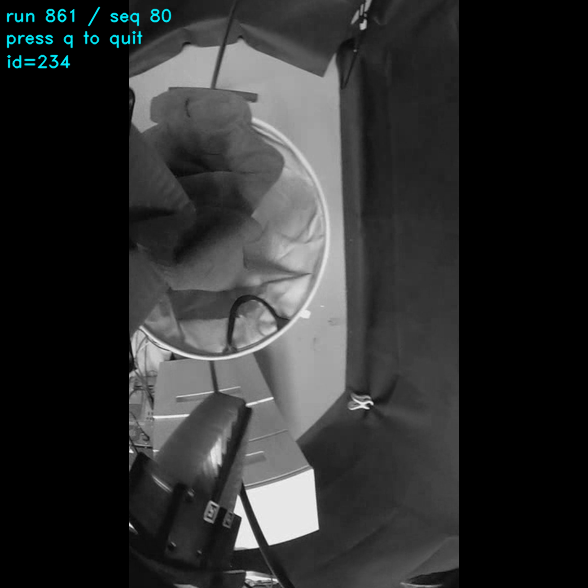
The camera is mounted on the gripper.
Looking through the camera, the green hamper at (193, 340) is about 41.2 cm away.
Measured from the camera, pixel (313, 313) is 101.8 cm away.
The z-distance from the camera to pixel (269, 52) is 56.4 cm.
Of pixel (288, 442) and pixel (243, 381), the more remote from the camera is pixel (243, 381).
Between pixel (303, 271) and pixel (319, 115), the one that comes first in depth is pixel (303, 271).
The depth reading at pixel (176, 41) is 43.9 cm.
